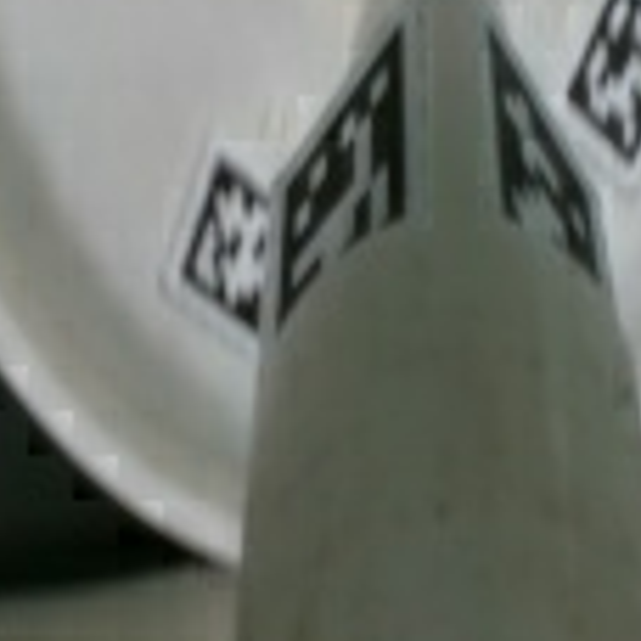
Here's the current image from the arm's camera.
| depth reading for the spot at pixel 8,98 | 18.6 centimeters |
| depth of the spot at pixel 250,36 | 18.6 centimeters |
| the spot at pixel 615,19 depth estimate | 19.1 centimeters |
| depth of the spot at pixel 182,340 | 20.5 centimeters |
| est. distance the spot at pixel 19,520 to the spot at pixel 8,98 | 6.1 centimeters |
